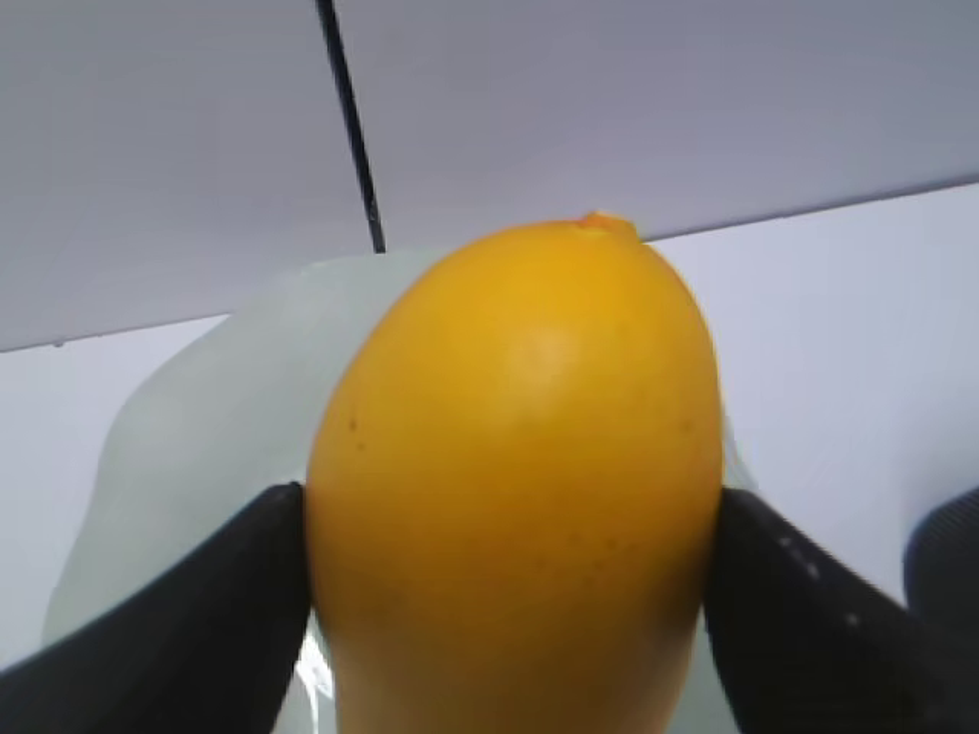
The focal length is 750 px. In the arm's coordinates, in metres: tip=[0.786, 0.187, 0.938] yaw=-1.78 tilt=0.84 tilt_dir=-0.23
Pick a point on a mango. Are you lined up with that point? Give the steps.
Mango: pixel (520, 444)
Where the gripper would land, going straight down: (506, 563)
Offset right in the image ≈ 0.000 m
Offset up in the image ≈ 0.006 m
Image right, in the arm's axes = (cos(yaw), sin(yaw)) = (cos(-1.78), sin(-1.78)) = (-0.208, -0.978)
Image up, in the arm's axes = (-sin(yaw), cos(yaw)) = (0.978, -0.208)
Move = offset right × image right + offset up × image up = 0.000 × (-0.208, -0.978) + 0.006 × (0.978, -0.208) = (0.006, -0.001) m
Target = tip + move = (0.786, 0.187) + (0.006, -0.001) = (0.792, 0.186) m
Length of the move = √(0.006² + (-0.001)²) = 0.006 m
Lined up (within 0.02 m)? 0.006 < 0.02, so yes
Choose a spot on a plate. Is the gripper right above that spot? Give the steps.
Plate: pixel (185, 444)
Where the gripper would land, going straight down: (506, 563)
Offset right in the image ≈ -0.101 m
Offset up in the image ≈ 0.059 m
Image right, in the arm's axes = (cos(yaw), sin(yaw)) = (cos(-1.78), sin(-1.78)) = (-0.208, -0.978)
Image up, in the arm's axes = (-sin(yaw), cos(yaw)) = (0.978, -0.208)
Move = offset right × image right + offset up × image up = -0.101 × (-0.208, -0.978) + 0.059 × (0.978, -0.208) = (0.079, 0.087) m
Target = tip + move = (0.786, 0.187) + (0.079, 0.087) = (0.865, 0.274) m
Length of the move = √(0.079² + 0.087²) = 0.118 m
Lined up (within 0.02 m)? 0.118 ≥ 0.02, so no
